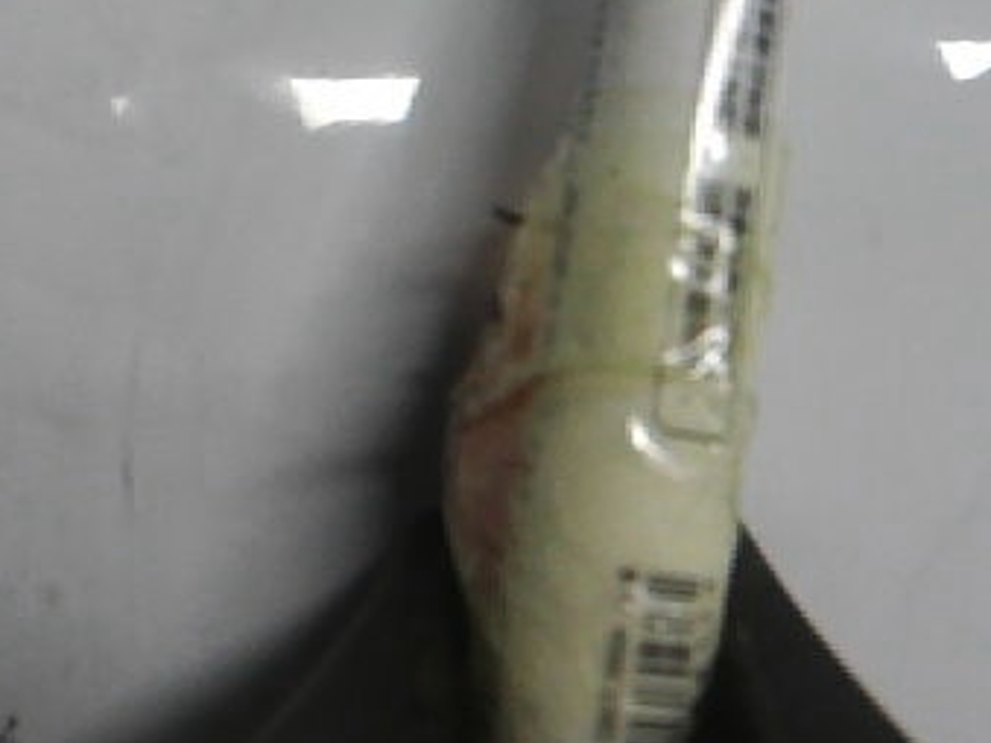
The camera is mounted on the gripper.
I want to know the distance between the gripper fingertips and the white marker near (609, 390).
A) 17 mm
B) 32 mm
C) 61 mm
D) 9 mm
B) 32 mm

